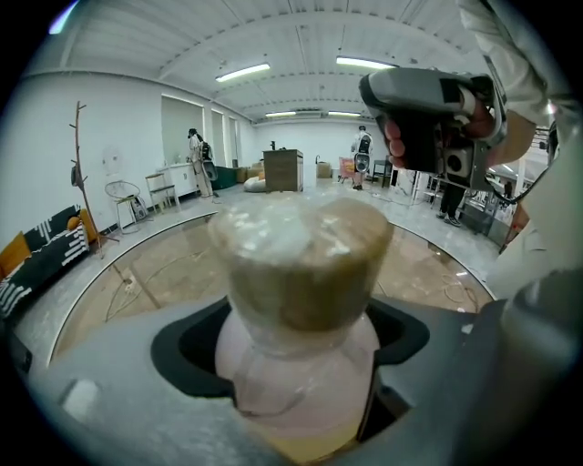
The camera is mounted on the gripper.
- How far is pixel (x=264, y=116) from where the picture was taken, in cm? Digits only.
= 491.1
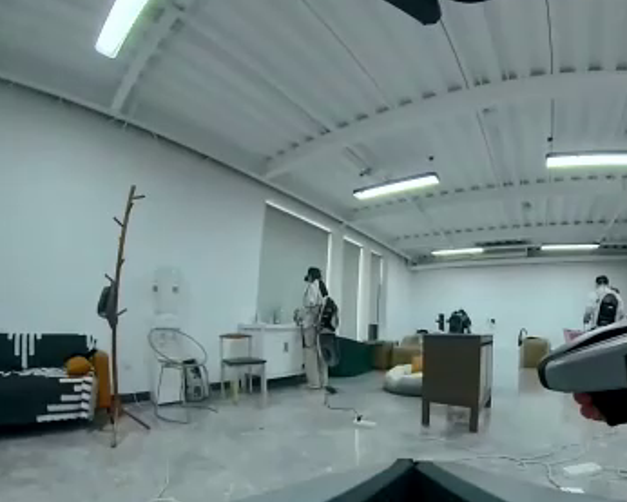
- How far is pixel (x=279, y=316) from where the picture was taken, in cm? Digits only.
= 406.2
